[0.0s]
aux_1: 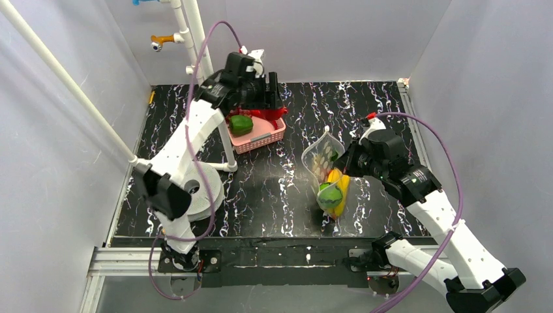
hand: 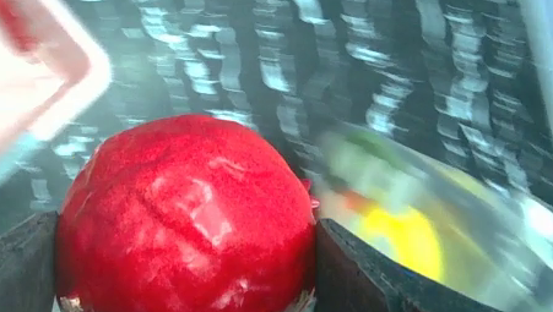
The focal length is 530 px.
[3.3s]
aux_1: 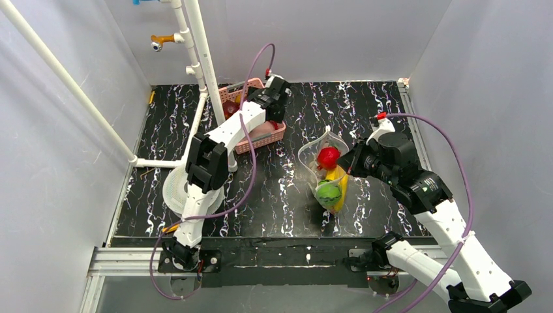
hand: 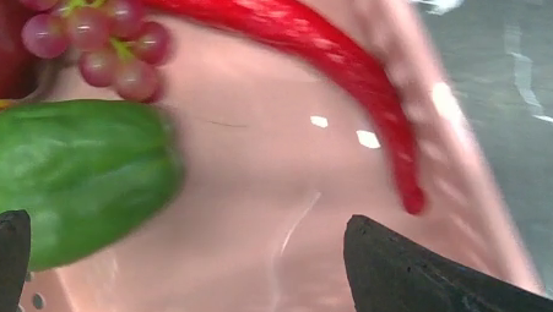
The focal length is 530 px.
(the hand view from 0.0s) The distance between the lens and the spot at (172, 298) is 113 mm.
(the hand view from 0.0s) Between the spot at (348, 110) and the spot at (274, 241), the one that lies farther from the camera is the spot at (348, 110).
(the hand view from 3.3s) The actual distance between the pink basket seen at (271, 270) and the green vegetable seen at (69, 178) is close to 103 mm.
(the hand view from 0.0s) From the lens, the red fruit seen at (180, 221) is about 117 mm away.
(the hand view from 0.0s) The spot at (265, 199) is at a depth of 129 mm.
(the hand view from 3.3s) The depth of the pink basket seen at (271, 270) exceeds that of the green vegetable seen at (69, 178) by 54 mm.
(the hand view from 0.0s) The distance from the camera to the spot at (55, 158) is 385 mm.
